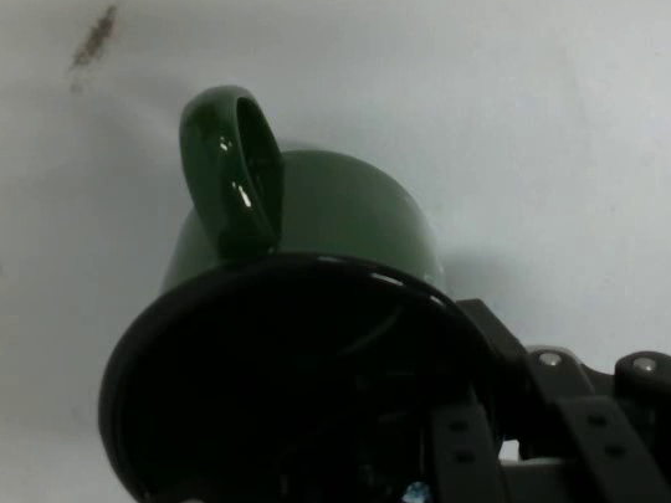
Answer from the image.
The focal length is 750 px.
Depth of the spot at (624, 191) from the viewer? Give it in metres. Format: JSON
Answer: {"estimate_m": 0.23}
does the spot at (232, 78) sit further than 0.36 m away from the lens
Format: JSON
Answer: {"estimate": false}
depth from camera for the spot at (328, 85)
Give it in metres. Format: JSON
Answer: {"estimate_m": 0.23}
I'd like the distance from the camera to the spot at (592, 85). Give it in metres. Format: JSON
Answer: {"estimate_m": 0.23}
Need depth of the spot at (469, 147) from the camera. Give it in metres. Format: JSON
Answer: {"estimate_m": 0.23}
Could you estimate how far the spot at (22, 337) is from the camera? Give it in metres. Format: JSON
Answer: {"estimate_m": 0.25}
0.09 m: is the spot at (600, 63) farther than that from the camera? Format: JSON
Answer: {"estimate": true}
How much distance lies between the spot at (328, 85) and the spot at (592, 85), point to point? Give it in metres. Format: JSON
Answer: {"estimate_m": 0.08}
